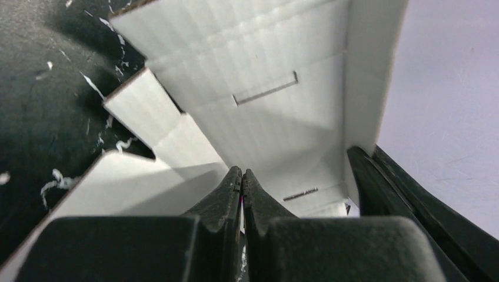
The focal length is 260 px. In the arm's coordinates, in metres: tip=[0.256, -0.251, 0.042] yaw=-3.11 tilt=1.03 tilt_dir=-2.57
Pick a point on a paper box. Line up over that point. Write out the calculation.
Paper box: at (276, 112)
Going straight down, the gripper lands at: (222, 167)
Error right in the picture ≈ 0.011 m
Error up in the picture ≈ 0.038 m
Picture right, in the arm's axes = (cos(yaw), sin(yaw)) = (cos(-3.11), sin(-3.11)) = (-1.000, -0.032)
Picture up, in the arm's axes = (-sin(yaw), cos(yaw)) = (0.032, -1.000)
Move = error right · picture right + error up · picture up = 0.011 · (-1.000, -0.032) + 0.038 · (0.032, -1.000) = (-0.010, -0.038) m
Goal = tip + move = (0.256, -0.251) + (-0.010, -0.038) = (0.246, -0.289) m
Distance to move = √((-0.010)² + (-0.038)²) = 0.039 m
Lined up before moving (within 0.02 m)? 0.039 ≥ 0.02, so no
